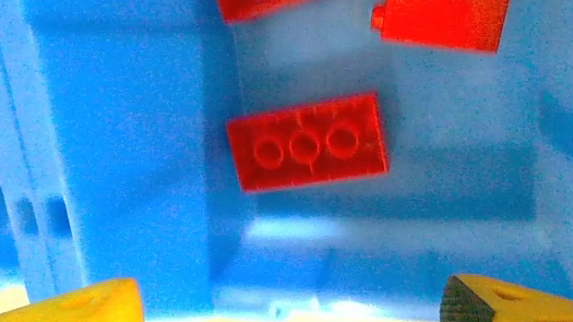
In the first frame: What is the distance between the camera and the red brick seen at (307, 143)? 17.9 centimetres
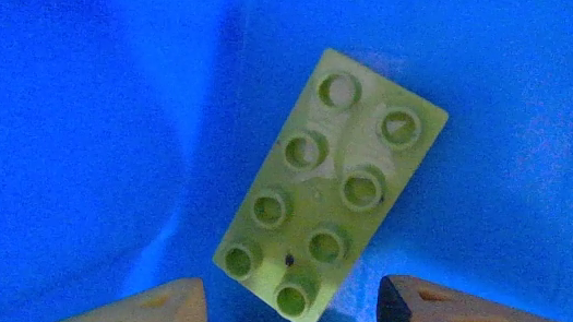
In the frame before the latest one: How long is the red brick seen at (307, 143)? 6.4 centimetres
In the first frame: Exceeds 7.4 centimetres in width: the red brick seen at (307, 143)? no
